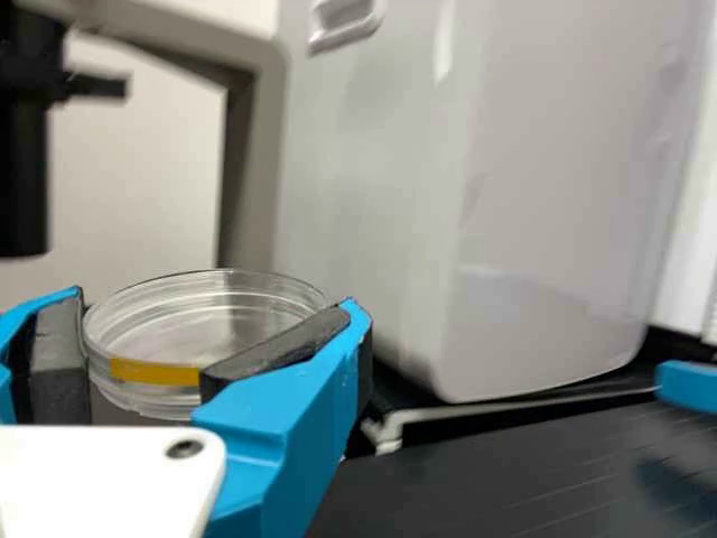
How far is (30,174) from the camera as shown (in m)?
0.20

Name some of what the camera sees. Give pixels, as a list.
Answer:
- dish (231, 294)
- microscope (253, 158)

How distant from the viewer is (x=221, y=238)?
32.5 cm

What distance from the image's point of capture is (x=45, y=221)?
0.703 ft
